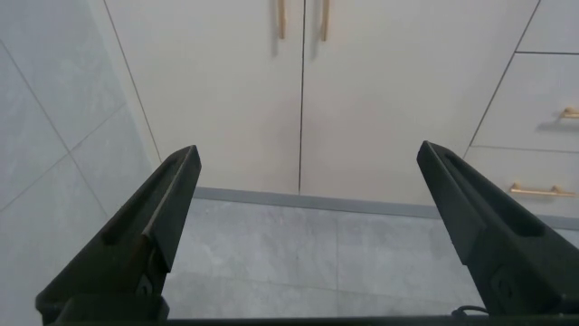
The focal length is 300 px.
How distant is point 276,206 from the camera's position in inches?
38.77

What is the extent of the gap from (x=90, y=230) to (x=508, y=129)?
0.958m

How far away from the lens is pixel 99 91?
0.621 metres

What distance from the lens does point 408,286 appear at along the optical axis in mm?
767

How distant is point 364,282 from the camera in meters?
0.776

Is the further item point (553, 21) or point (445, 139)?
point (445, 139)

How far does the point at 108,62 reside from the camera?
2.082 feet

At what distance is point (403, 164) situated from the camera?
74.6cm

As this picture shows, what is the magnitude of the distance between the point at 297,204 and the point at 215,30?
1.910 ft

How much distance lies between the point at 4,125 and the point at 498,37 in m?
0.838

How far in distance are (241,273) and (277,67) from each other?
54.7cm

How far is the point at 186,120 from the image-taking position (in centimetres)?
73.2

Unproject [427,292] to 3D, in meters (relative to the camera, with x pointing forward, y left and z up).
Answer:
(0.754, -0.367, -0.323)

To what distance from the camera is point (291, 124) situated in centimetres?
70.6

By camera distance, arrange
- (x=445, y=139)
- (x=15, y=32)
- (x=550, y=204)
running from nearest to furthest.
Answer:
(x=15, y=32) → (x=445, y=139) → (x=550, y=204)

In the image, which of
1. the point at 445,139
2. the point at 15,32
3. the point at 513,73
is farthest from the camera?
the point at 445,139

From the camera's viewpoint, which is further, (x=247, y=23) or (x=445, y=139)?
(x=445, y=139)

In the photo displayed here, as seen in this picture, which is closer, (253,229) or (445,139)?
(445,139)

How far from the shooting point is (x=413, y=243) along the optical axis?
86.6cm

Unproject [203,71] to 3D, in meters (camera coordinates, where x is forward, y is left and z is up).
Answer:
(0.638, 0.183, 0.210)

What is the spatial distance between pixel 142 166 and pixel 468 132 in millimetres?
829

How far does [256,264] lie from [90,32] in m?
0.673

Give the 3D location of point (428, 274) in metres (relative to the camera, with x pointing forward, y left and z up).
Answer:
(0.789, -0.386, -0.290)
